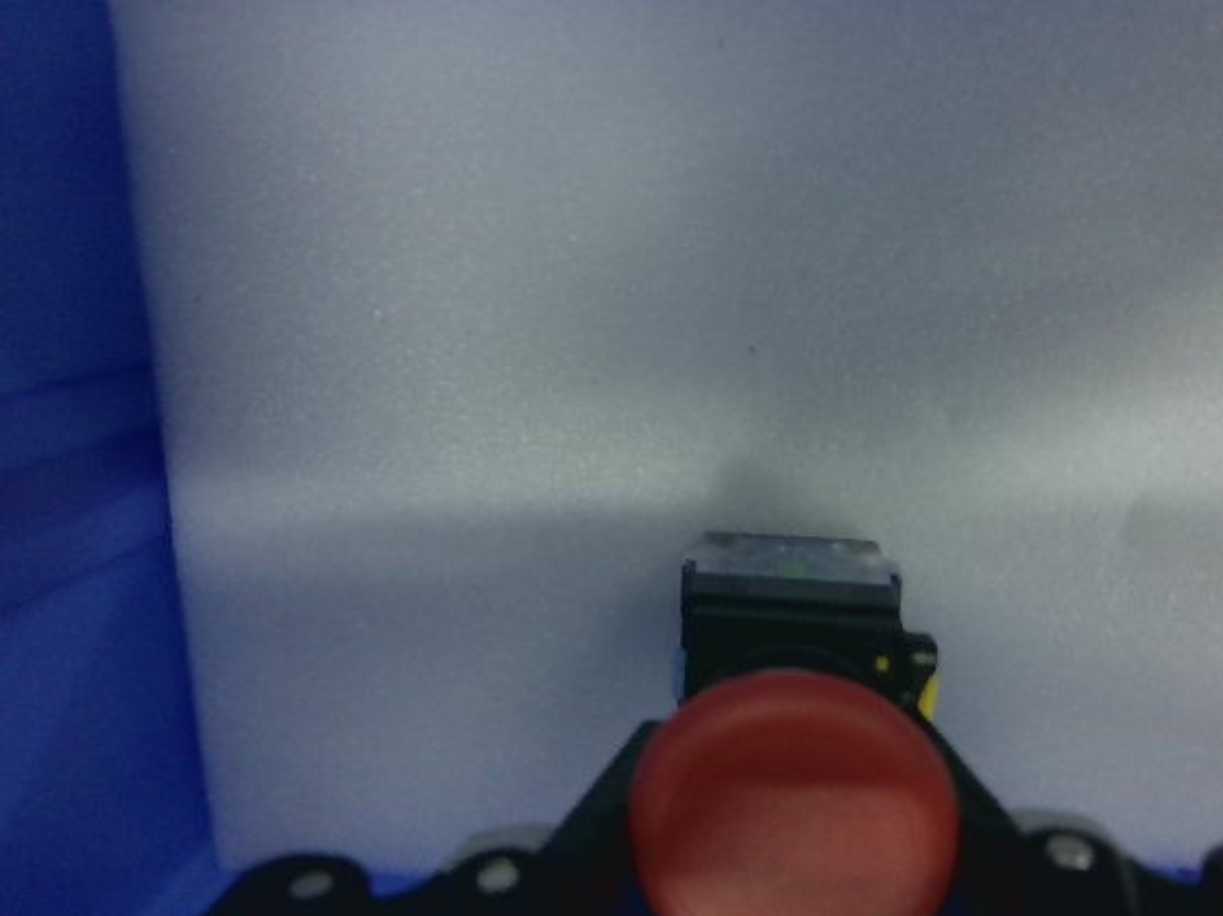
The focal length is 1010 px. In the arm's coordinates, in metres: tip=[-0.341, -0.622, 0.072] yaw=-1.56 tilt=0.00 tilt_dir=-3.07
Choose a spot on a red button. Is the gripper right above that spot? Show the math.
Red button: at (796, 805)
Where the gripper would land: (776, 766)
Offset right in the image ≈ 0.000 m
Offset up in the image ≈ 0.013 m (measured parallel to the ground, though from here the point appears below the landing spot)
Image right, in the arm's axes = (cos(yaw), sin(yaw)) = (cos(-1.56), sin(-1.56)) = (0.011, -1.000)
Image up, in the arm's axes = (-sin(yaw), cos(yaw)) = (1.000, 0.011)
Move = offset right × image right + offset up × image up = 0.000 × (0.011, -1.000) + 0.013 × (1.000, 0.011) = (0.013, 0.000) m
Goal = tip + move = (-0.341, -0.622) + (0.013, 0.000) = (-0.328, -0.622) m
Length of the move = √(0.013² + 0.000²) = 0.013 m
Lined up (within 0.02 m)? 0.013 < 0.02, so yes
